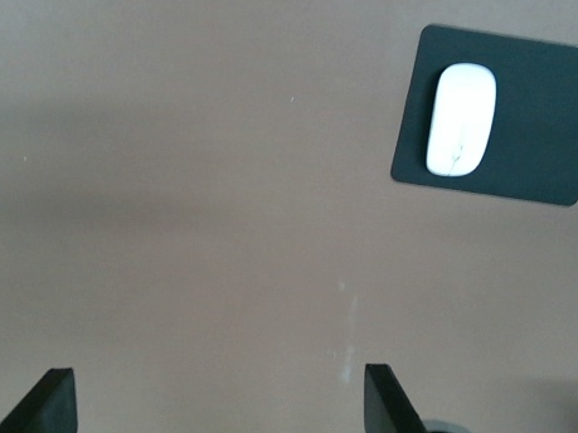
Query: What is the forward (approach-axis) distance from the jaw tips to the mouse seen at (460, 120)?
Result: About 32.7 centimetres, forward only.
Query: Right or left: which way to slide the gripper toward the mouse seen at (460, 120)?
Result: Right, I think.
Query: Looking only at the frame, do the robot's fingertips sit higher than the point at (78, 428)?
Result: Yes.
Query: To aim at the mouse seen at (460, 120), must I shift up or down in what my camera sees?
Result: Shift up, then it points at the mouse seen at (460, 120).
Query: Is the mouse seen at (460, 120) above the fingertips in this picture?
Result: Yes.
